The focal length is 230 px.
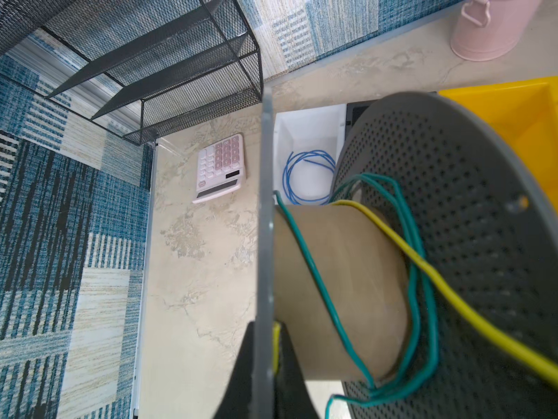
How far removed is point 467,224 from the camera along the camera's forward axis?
0.076 m

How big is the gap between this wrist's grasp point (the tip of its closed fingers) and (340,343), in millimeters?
29

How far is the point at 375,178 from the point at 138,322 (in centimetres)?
65.8

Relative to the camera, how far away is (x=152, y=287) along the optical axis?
0.524 meters

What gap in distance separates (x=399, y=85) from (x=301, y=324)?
0.476 meters

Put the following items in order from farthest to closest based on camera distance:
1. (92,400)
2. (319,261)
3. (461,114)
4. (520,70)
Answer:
(92,400), (520,70), (319,261), (461,114)

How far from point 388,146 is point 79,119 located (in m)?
0.666

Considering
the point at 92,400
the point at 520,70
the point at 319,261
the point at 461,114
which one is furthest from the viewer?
the point at 92,400

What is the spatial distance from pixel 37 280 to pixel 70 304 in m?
0.073

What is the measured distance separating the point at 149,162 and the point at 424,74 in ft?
2.332

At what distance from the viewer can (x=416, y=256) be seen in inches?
3.62

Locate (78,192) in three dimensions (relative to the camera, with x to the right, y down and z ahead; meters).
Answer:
(-0.437, -0.034, 0.489)

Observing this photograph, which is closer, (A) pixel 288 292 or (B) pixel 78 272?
(A) pixel 288 292

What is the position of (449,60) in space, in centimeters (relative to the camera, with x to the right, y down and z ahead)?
(29.7, -24.3, 41.4)

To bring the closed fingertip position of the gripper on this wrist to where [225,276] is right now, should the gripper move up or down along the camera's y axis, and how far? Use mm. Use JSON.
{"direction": "down", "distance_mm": 76}

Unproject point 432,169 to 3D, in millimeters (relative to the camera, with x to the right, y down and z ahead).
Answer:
(59, -15, 93)

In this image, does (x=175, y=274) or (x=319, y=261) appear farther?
(x=175, y=274)

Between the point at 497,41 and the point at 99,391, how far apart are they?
3.010 ft

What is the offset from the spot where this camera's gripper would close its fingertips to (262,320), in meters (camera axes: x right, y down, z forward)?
(0.001, -0.023, -0.038)

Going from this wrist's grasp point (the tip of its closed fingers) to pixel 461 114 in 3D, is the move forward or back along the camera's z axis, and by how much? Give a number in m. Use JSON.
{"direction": "back", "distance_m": 0.018}

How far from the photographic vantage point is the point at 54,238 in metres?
0.437

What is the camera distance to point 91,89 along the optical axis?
1.697 ft

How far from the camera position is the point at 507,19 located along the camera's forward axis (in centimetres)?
33.2

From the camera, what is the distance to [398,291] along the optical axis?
9.7 centimetres

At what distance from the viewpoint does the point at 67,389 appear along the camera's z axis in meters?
0.424

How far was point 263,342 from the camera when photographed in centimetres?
5.7
